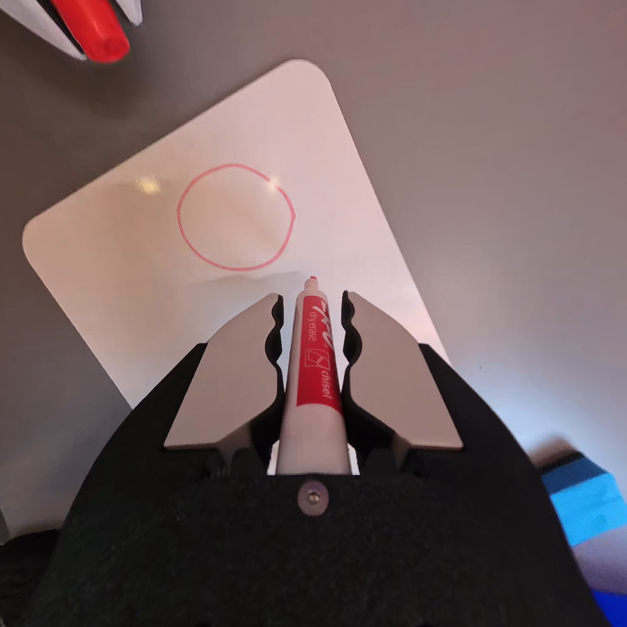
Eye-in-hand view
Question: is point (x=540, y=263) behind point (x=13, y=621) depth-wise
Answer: no

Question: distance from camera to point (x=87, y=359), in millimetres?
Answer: about 197 mm

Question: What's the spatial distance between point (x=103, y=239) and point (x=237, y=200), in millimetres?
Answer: about 95 mm

